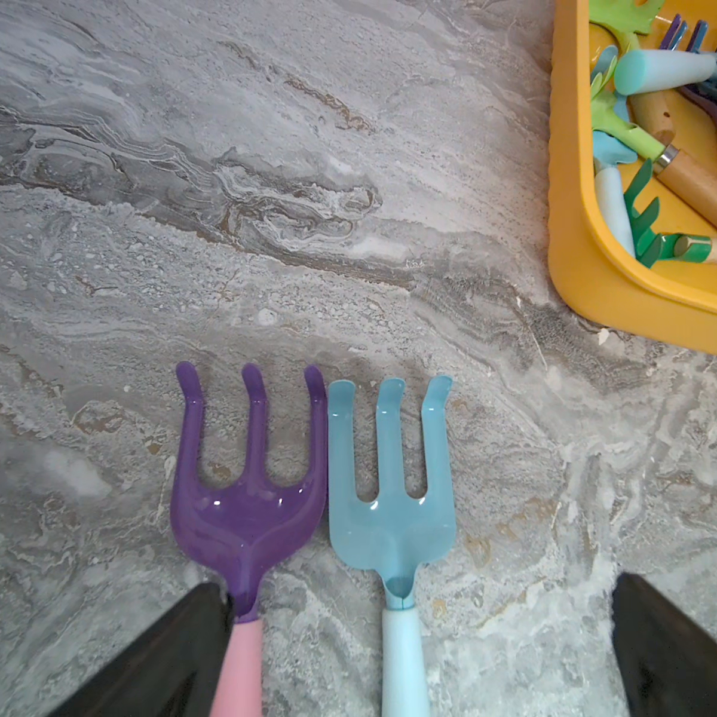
**The pale blue hand rake at pixel (389, 533) within 200 millimetres of the fingers' ends? Yes or no?**
yes

